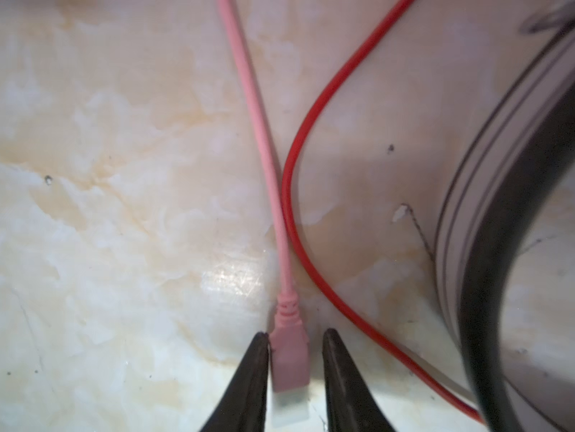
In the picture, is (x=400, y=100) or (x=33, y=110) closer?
(x=400, y=100)

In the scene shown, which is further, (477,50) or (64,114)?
(64,114)

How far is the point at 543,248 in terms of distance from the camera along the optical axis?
79mm

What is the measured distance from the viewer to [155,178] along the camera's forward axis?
9.7 cm

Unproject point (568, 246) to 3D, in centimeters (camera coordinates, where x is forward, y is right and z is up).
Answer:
(7.8, 9.3, -0.9)

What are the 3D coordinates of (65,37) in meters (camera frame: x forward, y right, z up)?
(0.091, -0.084, 0.063)

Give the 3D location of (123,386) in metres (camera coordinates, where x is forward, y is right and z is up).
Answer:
(0.122, -0.078, -0.076)

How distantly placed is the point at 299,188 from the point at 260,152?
19 millimetres

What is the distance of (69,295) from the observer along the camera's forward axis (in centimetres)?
11.6

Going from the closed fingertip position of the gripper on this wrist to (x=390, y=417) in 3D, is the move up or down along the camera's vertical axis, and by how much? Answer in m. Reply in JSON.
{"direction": "down", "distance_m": 0.031}

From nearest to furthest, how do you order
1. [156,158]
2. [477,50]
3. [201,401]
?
[477,50] < [156,158] < [201,401]

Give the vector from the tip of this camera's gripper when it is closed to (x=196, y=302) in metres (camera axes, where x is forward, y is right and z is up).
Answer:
(0.009, -0.040, 0.012)

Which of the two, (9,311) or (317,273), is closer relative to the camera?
(317,273)

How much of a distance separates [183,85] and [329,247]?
0.08m

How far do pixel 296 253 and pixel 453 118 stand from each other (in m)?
0.07

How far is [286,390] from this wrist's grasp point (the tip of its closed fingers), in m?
0.02

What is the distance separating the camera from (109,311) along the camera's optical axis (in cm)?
11.4

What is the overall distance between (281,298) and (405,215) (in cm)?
5.4

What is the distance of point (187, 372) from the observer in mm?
114

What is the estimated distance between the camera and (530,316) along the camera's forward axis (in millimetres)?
84

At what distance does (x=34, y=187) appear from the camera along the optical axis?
107 mm

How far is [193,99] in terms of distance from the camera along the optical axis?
88mm

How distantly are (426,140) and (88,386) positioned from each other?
0.597 ft

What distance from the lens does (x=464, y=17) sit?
0.07m

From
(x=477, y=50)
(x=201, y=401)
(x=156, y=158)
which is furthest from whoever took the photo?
(x=201, y=401)

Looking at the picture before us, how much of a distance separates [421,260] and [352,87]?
6.2 cm

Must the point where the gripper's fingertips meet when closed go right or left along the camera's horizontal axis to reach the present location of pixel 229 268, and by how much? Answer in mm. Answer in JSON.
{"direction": "left", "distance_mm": 25}
